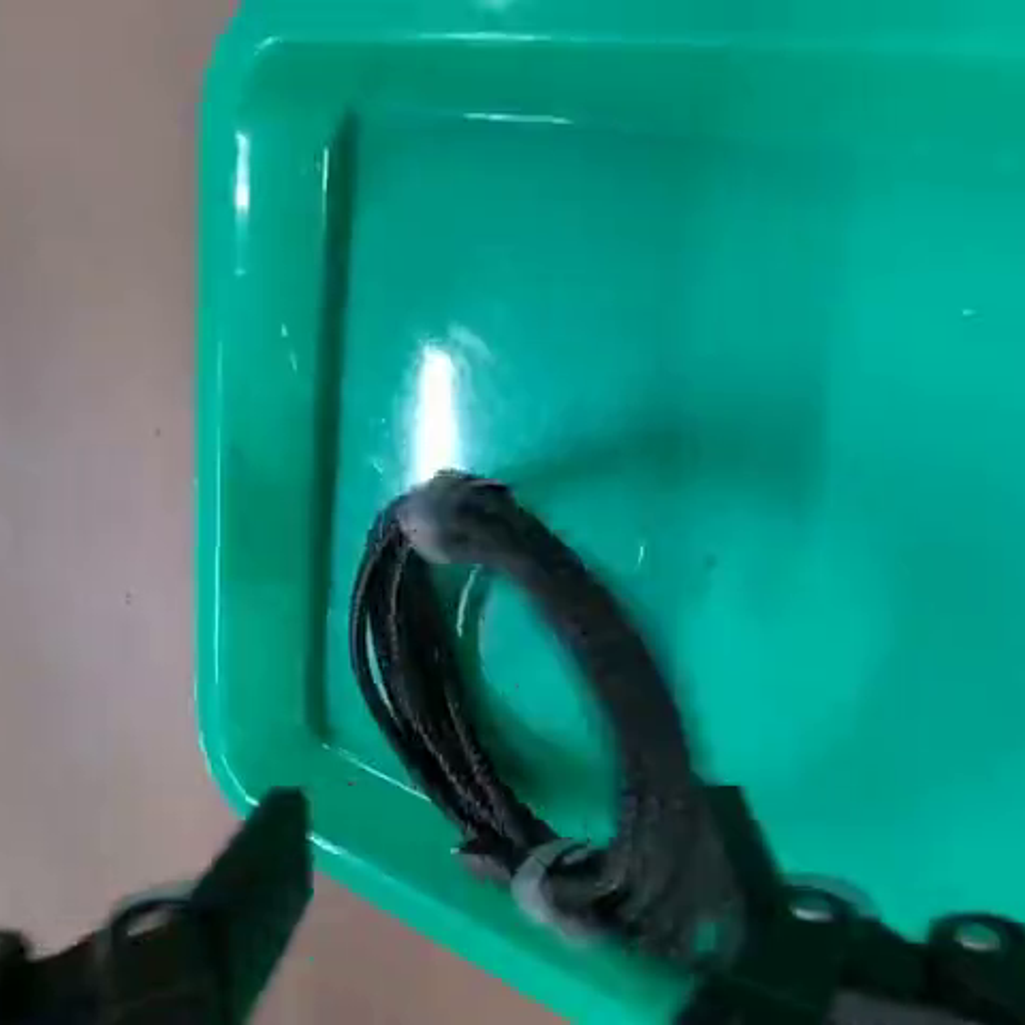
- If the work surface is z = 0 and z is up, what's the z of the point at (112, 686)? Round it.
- The point at (112, 686) is 0 centimeters above the work surface.
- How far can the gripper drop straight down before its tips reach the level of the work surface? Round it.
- The tool tip's height over the work surface is 8 centimeters.
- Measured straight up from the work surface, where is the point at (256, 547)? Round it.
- Relative to the work surface, the height of the point at (256, 547) is 2 centimeters.
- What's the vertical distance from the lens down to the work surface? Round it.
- The lens's height over the work surface is 20 centimeters.
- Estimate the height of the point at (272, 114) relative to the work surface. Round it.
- Measured up from the work surface, the point at (272, 114) is at 2 centimeters.
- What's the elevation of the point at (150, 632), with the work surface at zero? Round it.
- Relative to the work surface, the height of the point at (150, 632) is 0 centimeters.
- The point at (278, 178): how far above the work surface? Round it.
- Relative to the work surface, the height of the point at (278, 178) is 2 centimeters.
